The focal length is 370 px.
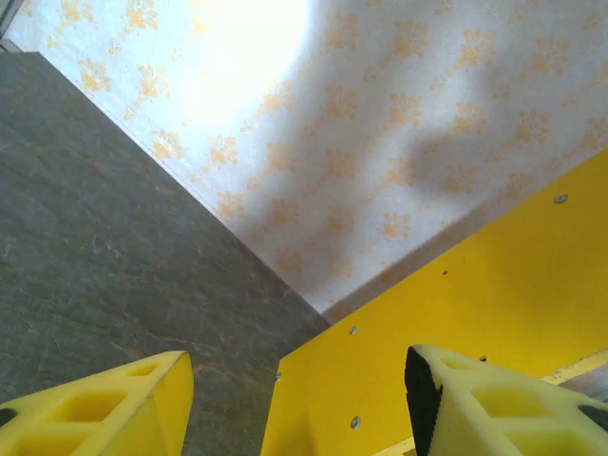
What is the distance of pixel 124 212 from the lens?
1.607 feet

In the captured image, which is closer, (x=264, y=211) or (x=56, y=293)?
(x=56, y=293)

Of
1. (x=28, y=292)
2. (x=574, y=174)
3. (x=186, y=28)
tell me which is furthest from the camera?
(x=186, y=28)

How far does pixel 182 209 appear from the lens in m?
0.592

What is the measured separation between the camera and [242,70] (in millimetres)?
545

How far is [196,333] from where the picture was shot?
45.5cm

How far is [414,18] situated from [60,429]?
1.872 feet

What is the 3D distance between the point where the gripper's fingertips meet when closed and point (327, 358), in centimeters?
38.6

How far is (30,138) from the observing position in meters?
0.447

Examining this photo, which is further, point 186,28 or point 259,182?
point 259,182

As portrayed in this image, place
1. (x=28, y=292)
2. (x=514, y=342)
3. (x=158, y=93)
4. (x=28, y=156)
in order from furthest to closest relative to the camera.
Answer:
(x=158, y=93)
(x=28, y=156)
(x=28, y=292)
(x=514, y=342)

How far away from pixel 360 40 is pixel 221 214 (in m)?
0.348

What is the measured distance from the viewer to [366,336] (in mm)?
431

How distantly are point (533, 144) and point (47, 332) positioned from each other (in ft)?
2.134

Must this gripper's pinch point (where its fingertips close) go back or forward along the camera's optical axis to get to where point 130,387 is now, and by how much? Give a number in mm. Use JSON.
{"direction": "back", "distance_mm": 22}

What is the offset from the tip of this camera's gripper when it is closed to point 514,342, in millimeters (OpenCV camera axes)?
(166, 53, 194)

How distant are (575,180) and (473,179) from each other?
22.2 cm

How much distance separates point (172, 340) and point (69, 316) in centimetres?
11.2

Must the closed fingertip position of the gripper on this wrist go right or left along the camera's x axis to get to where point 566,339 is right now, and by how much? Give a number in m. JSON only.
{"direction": "right", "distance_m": 0.187}

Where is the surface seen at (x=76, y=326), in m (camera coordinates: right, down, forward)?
(-0.210, 0.092, 0.349)

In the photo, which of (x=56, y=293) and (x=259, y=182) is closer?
(x=56, y=293)

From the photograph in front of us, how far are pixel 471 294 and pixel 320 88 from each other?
1.163 feet

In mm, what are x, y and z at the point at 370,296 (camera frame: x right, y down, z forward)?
(133, 127, 697)

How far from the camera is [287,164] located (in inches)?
23.65

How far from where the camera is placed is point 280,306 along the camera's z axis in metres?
0.634

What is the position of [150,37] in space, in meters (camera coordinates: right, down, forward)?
(-0.215, -0.277, 0.536)

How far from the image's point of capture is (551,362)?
10.10 inches
